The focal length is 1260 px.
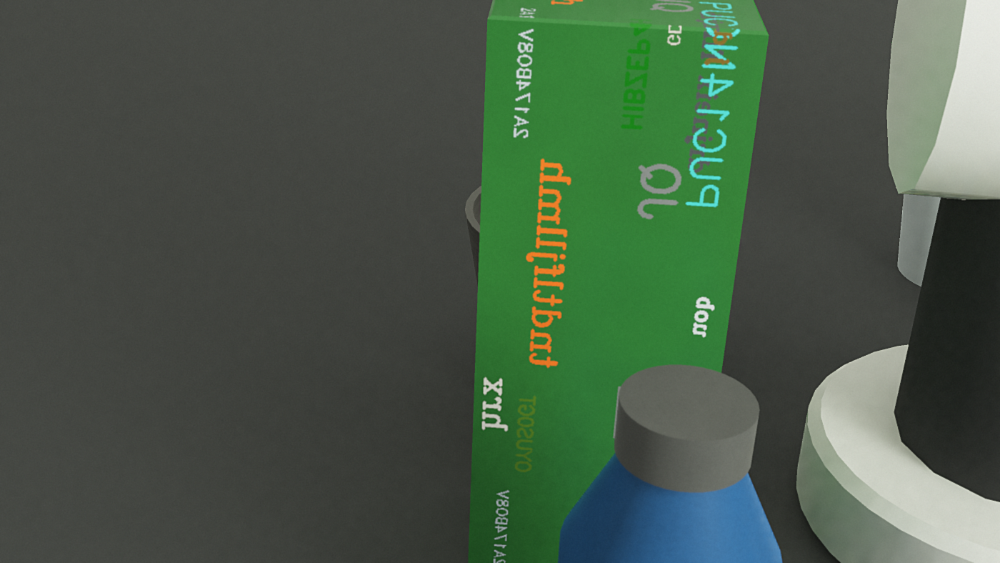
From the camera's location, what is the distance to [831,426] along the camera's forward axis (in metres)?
0.435

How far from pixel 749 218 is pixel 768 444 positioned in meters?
0.214

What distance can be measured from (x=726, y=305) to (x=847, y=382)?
0.149m

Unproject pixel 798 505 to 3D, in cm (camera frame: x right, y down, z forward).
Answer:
(10.7, 8.0, 45.2)

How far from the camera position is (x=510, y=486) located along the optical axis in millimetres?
364

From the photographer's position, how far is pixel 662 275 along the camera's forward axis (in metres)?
0.330

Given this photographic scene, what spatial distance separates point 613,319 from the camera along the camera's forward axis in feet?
1.104

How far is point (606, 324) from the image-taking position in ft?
1.107

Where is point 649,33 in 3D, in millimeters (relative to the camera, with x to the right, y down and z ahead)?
(36, -59, 300)

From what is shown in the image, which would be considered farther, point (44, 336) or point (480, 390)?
point (44, 336)

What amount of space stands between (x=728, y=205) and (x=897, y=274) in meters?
0.333

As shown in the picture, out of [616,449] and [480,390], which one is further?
[480,390]

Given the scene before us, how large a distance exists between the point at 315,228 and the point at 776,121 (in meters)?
0.332

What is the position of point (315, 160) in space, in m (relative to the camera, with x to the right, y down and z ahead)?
(-0.106, -0.070, 0.724)

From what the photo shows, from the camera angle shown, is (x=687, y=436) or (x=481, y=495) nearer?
(x=687, y=436)

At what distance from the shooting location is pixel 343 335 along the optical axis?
547 millimetres

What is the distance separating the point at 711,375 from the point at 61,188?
0.491 meters

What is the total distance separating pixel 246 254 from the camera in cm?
61.3

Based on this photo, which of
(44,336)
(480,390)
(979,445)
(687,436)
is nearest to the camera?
(687,436)

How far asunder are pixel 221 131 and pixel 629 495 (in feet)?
1.783

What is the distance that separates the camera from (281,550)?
41.9cm

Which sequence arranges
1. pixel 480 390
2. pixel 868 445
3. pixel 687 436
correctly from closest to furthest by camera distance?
pixel 687 436
pixel 480 390
pixel 868 445

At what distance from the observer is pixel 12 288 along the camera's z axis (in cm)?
57.3
